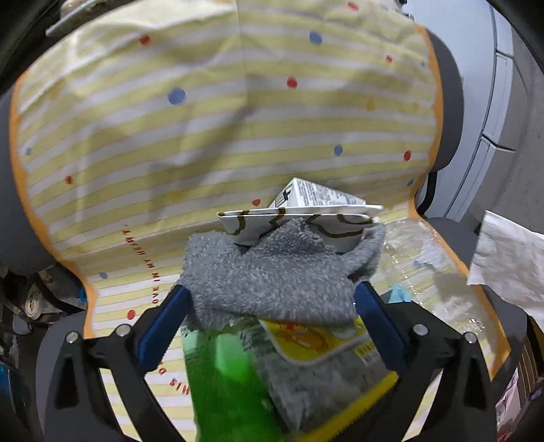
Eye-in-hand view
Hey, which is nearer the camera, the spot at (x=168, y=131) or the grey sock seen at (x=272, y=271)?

The grey sock seen at (x=272, y=271).

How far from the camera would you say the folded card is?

14 cm.

